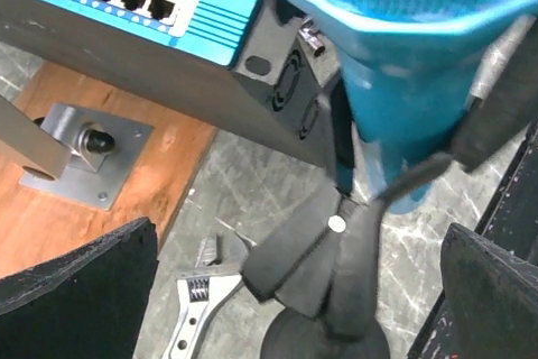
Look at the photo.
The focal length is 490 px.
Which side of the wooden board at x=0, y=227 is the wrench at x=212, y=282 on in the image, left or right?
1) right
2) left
1
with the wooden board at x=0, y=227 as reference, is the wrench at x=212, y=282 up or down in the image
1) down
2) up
1
